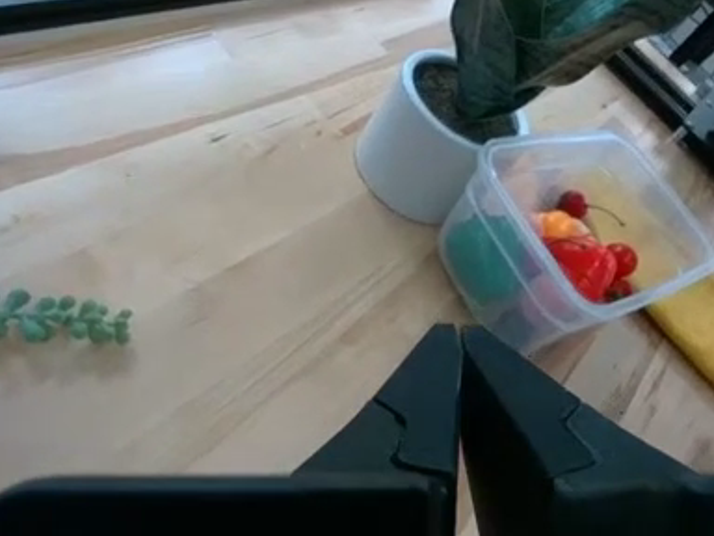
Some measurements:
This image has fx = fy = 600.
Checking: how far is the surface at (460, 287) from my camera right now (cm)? 37.9 cm
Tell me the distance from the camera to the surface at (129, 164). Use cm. 33.9 cm
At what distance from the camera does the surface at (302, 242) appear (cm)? 35.8 cm
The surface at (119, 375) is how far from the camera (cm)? 27.7 cm
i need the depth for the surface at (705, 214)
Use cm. 59.9 cm
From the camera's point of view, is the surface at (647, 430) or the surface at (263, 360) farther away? the surface at (647, 430)
